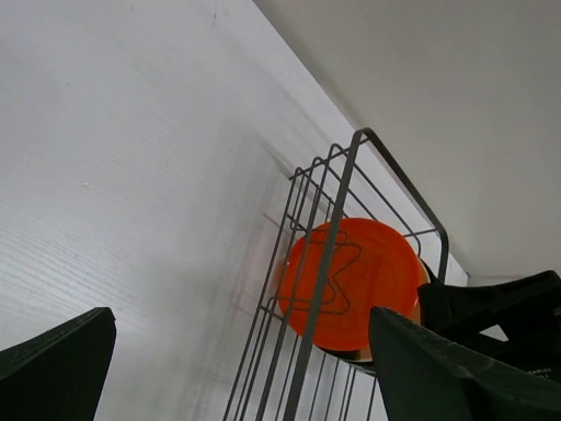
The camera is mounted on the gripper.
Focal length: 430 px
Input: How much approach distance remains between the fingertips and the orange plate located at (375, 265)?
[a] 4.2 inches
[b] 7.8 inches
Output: b
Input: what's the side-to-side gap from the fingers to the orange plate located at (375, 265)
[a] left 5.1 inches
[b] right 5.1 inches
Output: b
